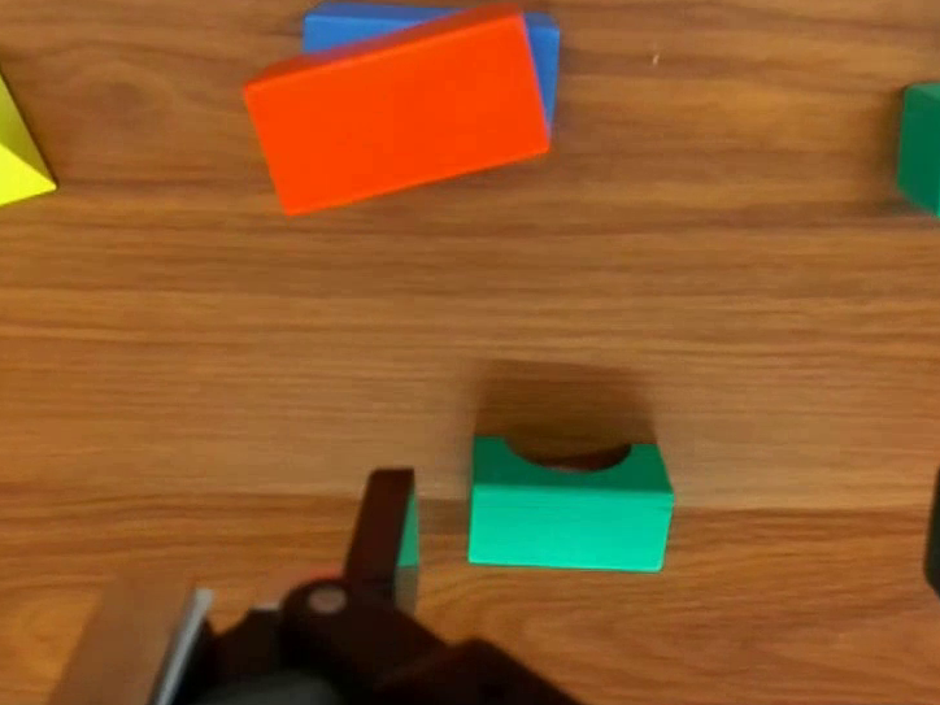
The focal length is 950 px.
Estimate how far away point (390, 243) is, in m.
0.271
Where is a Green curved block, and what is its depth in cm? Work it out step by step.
Location: (555, 517)
Edge pixels: (470, 499), (671, 509)
Apparent span = √((671 - 470)² + (509 - 499)²) = 201 px
Actual span ≈ 5.9 cm
Distance from the camera = focal length · actual span / apparent span = 950 · 5.9 / 201 = 27.9 cm
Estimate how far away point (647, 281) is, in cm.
27.8
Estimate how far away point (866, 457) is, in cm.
30.7
